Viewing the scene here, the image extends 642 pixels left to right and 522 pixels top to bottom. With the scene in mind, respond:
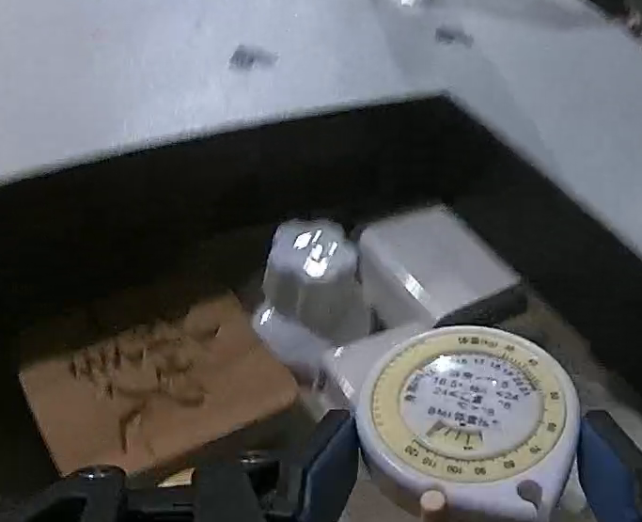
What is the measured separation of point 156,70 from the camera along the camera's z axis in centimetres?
35.6

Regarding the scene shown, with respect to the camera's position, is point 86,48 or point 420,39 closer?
point 86,48

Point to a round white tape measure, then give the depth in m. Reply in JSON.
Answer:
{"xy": [466, 428], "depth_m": 0.134}

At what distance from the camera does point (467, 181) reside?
253 mm

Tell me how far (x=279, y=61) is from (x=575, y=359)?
0.243 meters

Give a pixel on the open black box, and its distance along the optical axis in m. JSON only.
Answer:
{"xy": [187, 180], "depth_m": 0.212}

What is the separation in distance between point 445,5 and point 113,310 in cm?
39.0

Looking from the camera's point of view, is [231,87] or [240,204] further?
[231,87]

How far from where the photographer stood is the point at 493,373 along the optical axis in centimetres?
14.1

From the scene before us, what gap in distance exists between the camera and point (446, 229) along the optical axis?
251 millimetres

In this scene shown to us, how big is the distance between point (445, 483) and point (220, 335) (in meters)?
0.099

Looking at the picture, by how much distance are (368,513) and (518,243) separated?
4.26 inches

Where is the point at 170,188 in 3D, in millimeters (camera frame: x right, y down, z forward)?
(-46, -22, 211)

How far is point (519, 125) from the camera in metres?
0.383

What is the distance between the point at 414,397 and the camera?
14.2 cm

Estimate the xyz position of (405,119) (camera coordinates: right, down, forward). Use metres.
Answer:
(0.029, -0.050, 0.248)

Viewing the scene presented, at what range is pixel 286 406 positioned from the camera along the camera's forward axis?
19.5 centimetres

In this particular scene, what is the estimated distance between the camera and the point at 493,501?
0.123 metres

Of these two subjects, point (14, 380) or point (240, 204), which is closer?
point (14, 380)
